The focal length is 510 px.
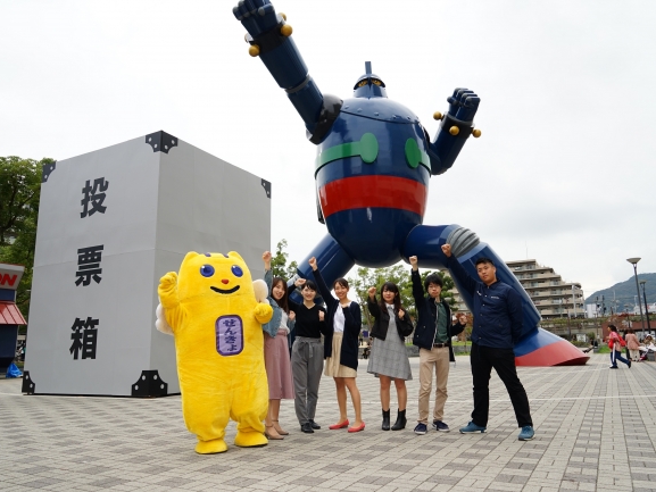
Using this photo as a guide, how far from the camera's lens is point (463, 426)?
508 centimetres

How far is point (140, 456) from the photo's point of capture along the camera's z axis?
414cm

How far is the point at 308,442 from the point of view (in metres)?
4.52

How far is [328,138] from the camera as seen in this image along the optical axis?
7899mm

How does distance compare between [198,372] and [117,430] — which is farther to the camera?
[117,430]

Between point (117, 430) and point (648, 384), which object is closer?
point (117, 430)

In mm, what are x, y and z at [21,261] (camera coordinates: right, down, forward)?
(-13569, 701, 22518)

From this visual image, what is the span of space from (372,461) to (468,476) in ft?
2.47

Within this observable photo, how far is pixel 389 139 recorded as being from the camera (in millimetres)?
7719

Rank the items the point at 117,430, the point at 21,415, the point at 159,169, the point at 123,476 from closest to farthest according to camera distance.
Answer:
the point at 123,476 < the point at 117,430 < the point at 21,415 < the point at 159,169

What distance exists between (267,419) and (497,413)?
287 centimetres

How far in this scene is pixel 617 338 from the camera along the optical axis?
14.0 meters

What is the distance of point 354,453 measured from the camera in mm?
3963

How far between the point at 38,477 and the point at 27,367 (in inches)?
301

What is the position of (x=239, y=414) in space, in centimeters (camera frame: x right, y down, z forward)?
(-74, 140, 422)

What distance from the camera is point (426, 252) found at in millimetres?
7766

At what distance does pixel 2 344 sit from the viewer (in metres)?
17.4

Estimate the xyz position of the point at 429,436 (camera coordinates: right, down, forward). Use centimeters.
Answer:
(92, 174, 459)

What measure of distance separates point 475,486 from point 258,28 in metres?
5.52

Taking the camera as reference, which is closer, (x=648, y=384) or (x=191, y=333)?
(x=191, y=333)

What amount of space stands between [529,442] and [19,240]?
23.5m

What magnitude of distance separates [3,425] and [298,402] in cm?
376

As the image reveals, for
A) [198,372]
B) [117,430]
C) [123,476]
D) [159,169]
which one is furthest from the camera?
[159,169]
